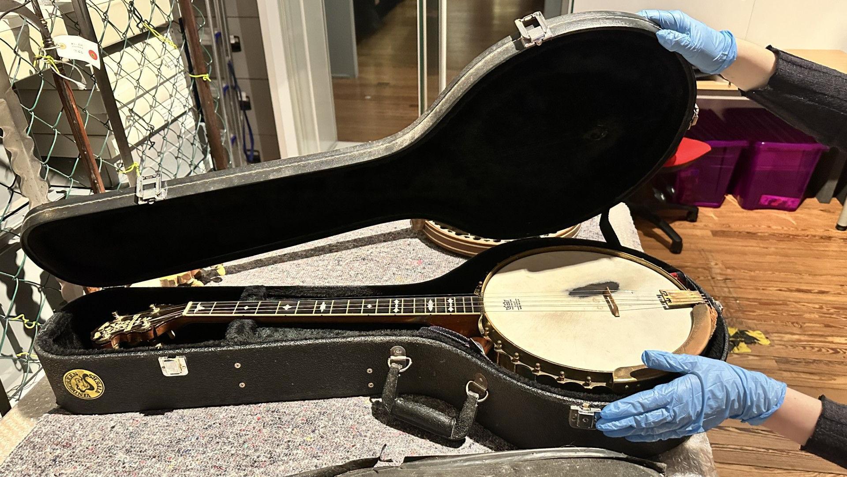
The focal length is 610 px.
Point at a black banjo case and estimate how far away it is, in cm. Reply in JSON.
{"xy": [439, 170], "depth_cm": 90.1}
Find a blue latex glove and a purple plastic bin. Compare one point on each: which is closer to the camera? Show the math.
Blue latex glove: at (690, 400), depth ≈ 70.0 cm
Purple plastic bin: at (772, 160), depth ≈ 194.2 cm
Compare the depths: 70.0 < 194.2
Answer: blue latex glove
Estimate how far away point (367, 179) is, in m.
0.887
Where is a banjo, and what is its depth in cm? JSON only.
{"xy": [501, 313], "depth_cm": 81.6}
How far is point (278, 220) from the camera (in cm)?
89.3
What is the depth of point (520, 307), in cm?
82.9
